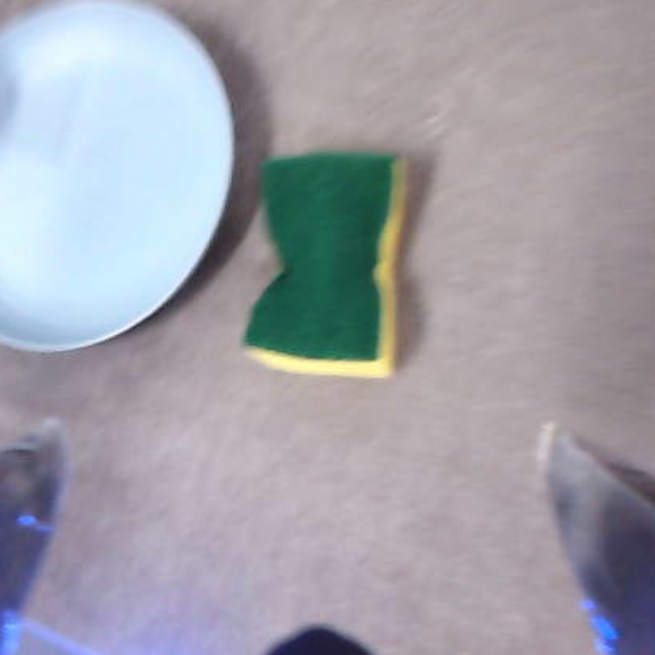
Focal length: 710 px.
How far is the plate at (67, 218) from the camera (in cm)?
39.9
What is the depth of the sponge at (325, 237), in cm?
33.6
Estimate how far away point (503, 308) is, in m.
0.322
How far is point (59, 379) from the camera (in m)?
0.402
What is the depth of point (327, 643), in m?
0.188
